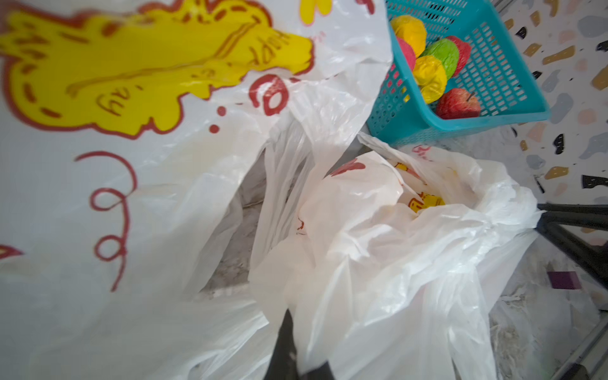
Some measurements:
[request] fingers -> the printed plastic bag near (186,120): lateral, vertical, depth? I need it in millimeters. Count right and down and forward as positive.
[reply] (-54, -73, 42)
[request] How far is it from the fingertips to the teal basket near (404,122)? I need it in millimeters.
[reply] 251
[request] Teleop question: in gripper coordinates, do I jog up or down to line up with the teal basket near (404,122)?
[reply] up
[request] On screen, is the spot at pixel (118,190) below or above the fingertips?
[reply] above
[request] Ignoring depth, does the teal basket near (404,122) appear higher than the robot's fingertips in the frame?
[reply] yes
